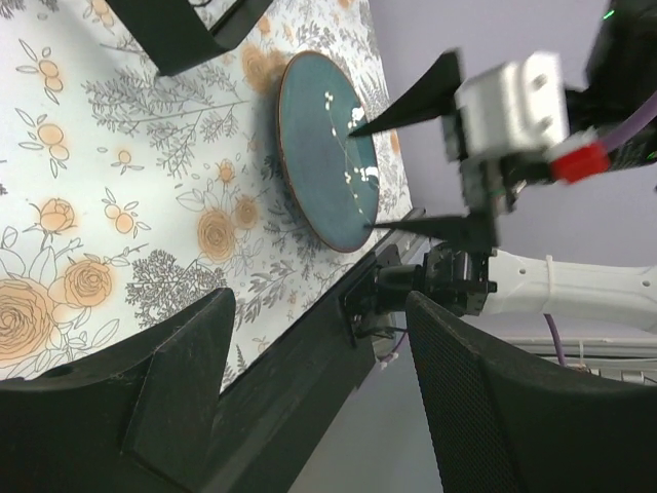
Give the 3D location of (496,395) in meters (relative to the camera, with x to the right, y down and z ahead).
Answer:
(0.031, 0.026, 0.071)

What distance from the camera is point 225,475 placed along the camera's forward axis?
0.29 m

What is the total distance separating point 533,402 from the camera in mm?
58

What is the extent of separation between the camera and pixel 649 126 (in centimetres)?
25.1

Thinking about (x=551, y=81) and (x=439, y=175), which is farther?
(x=439, y=175)

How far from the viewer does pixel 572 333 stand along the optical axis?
72.7 centimetres

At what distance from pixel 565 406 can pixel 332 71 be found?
1.548 feet

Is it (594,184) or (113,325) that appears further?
(594,184)

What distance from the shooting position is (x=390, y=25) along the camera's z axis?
0.69 meters

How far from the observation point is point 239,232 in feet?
1.10

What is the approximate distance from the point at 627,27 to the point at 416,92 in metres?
0.12

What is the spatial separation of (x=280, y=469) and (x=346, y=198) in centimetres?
29.7

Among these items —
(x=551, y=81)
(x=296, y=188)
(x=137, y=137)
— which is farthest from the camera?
(x=296, y=188)

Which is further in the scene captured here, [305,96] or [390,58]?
[390,58]

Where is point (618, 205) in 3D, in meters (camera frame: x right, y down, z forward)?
(0.470, -0.070, 0.627)

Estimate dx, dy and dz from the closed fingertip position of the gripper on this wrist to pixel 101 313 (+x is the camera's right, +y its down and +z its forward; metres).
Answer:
(-0.124, 0.018, 0.079)

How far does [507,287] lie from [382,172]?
0.27 meters

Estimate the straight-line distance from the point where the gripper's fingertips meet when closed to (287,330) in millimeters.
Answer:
245

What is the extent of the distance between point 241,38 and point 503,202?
194mm

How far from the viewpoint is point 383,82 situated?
0.68m

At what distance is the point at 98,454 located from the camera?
0.06 metres

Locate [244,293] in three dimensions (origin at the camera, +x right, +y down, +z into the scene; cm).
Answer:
(-6.2, 3.5, 33.2)

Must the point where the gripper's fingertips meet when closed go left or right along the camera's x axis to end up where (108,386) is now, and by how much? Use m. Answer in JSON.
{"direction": "left", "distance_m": 0.033}

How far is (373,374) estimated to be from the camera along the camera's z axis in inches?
20.70

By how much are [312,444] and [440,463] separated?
1.055 ft

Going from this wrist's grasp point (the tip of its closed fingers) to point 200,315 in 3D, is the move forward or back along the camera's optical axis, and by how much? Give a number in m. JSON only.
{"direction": "back", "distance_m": 0.035}

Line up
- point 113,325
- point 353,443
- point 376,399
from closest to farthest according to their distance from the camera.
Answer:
1. point 113,325
2. point 353,443
3. point 376,399
